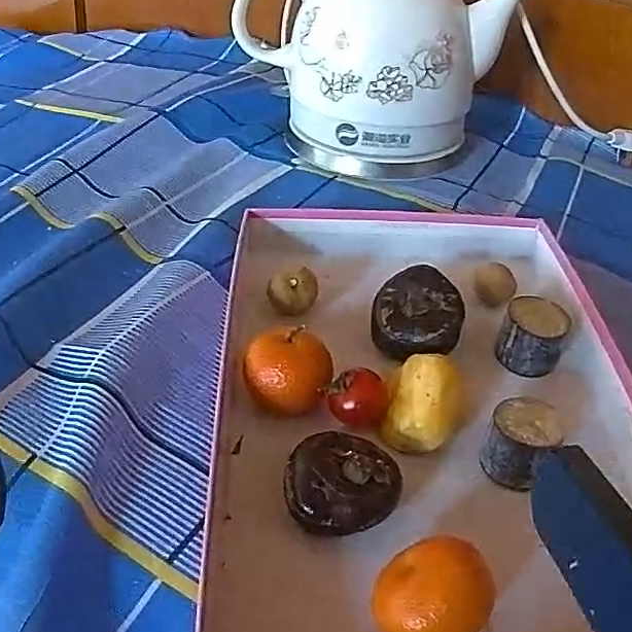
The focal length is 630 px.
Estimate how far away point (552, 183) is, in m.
0.474
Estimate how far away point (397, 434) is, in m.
0.257
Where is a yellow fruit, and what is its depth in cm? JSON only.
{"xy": [425, 405], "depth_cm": 25.2}
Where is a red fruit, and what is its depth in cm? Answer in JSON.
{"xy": [357, 394], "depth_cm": 26.4}
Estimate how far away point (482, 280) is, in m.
0.339
